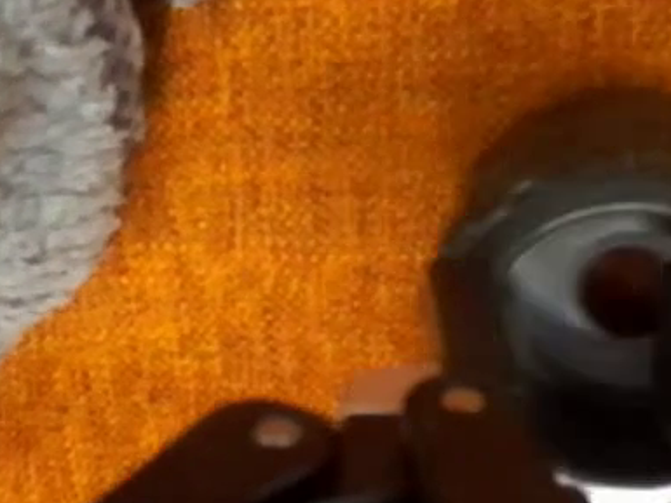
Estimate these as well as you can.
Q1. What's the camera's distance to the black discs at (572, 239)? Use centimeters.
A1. 17.4

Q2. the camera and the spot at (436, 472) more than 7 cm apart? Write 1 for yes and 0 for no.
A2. 1

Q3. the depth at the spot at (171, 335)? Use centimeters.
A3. 23.5

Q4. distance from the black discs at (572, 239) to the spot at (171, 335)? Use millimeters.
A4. 89

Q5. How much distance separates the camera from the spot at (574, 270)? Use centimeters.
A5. 17.6

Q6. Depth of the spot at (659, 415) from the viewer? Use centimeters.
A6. 18.0

